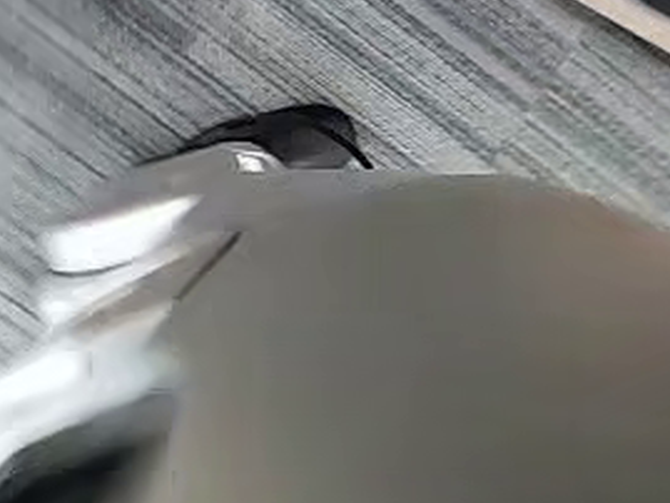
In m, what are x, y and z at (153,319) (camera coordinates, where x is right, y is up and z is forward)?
(-0.035, -0.013, 0.150)

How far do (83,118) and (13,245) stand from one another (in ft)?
0.375

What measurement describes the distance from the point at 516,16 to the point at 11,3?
1.322 ft

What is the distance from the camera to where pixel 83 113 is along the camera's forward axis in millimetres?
587

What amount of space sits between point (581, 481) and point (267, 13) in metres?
0.556

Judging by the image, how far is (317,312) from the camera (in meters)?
0.133

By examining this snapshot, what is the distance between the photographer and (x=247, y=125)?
1.982 feet

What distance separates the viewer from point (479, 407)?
0.107 m

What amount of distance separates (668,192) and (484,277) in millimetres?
599

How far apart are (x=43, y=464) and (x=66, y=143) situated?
0.508 meters

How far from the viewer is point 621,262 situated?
0.129 metres

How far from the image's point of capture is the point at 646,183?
2.189ft

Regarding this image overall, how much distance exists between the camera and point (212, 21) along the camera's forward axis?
1.952 feet

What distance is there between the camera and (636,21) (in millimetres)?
644

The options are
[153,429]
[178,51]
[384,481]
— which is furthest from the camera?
[178,51]

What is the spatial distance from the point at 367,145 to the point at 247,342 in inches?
19.98

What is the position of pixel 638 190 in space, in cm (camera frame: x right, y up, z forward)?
(24.7, 5.3, 66.5)

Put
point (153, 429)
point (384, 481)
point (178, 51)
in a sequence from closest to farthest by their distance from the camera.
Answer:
point (384, 481)
point (153, 429)
point (178, 51)

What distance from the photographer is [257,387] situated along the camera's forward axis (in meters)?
0.121

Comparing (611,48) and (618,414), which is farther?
(611,48)

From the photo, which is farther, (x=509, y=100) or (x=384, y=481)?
(x=509, y=100)

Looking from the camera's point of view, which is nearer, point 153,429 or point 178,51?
point 153,429

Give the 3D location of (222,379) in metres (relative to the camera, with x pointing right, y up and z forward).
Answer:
(-0.018, -0.020, 0.125)
